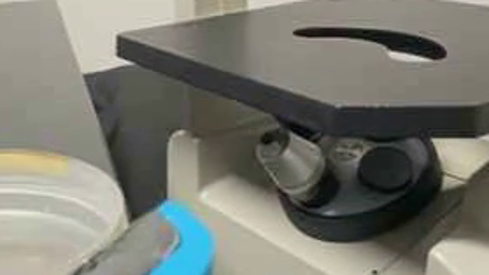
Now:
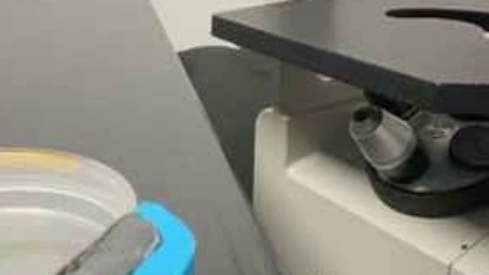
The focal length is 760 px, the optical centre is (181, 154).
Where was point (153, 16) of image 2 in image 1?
[63, 35]
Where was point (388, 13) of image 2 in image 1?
[295, 32]
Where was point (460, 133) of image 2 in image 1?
[369, 155]
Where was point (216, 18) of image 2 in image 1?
[121, 38]
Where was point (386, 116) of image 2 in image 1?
[293, 139]
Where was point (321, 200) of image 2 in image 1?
[234, 225]
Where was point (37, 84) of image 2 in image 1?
out of view
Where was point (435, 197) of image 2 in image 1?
[345, 221]
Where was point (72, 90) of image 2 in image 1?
out of view
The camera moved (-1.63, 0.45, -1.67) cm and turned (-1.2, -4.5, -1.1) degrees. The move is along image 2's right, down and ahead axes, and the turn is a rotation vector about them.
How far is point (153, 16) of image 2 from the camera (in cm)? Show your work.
Same point in image 1: (63, 35)
Lens distortion: small
Corrected for the turn = (63, 35) rotated by (1.2, 4.5, 1.1) degrees = (126, 18)
Parallax in x = 126 − 153 = -27 px
Pixels from centre = 126 − 181 = -55 px
Depth = (focal length × move right − pixels from centre × move ahead) ÷ parallax = (760 × (-1.63) − (-55) × (-1.67)) ÷ (-27) = (-1238.8 − 91.85) ÷ (-27) = -1330.65 ÷ (-27) = 49.3 cm
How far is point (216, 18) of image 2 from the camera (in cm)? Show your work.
Same point in image 1: (121, 38)
Lens distortion: small
Corrected for the turn = (121, 38) rotated by (1.2, 4.5, 1.1) degrees = (183, 21)
Parallax in x = 183 − 216 = -33 px
Pixels from centre = 183 − 181 = 2 px
Depth = (focal length × move right − pixels from centre × move ahead) ÷ parallax = (760 × (-1.63) − 2 × (-1.67)) ÷ (-33) = (-1238.8 − (-3.34)) ÷ (-33) = -1235.46 ÷ (-33) = 37.4 cm
